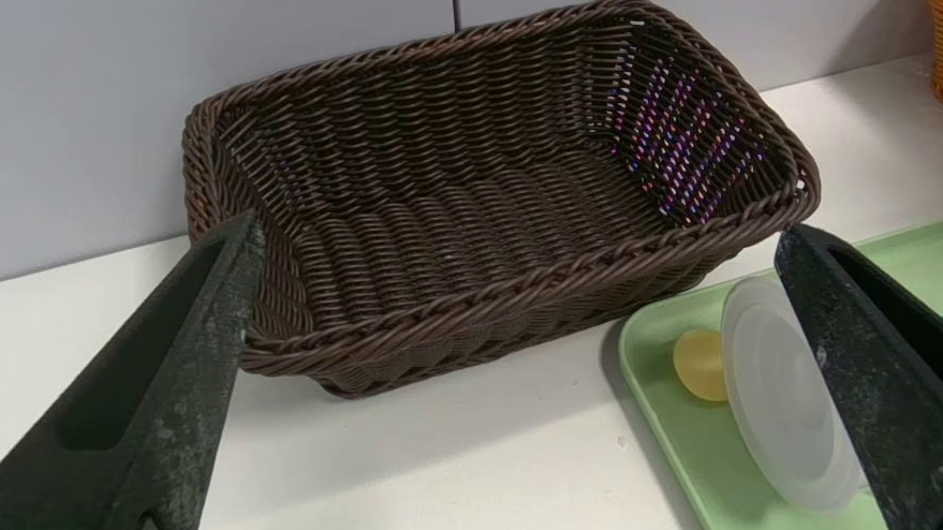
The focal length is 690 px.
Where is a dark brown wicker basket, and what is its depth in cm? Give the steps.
Location: (470, 233)
Endpoints: (455, 32), (544, 341)
Apparent size = sqrt((544 - 455)^2 + (341 - 32)^2) = 322 px
Physical size: about 19.1 cm
Distance = focal length * physical size / apparent size = 690 * 19.1 / 322 = 40.9 cm
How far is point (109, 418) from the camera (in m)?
0.08
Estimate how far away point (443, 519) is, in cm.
33.5
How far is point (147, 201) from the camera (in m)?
0.45
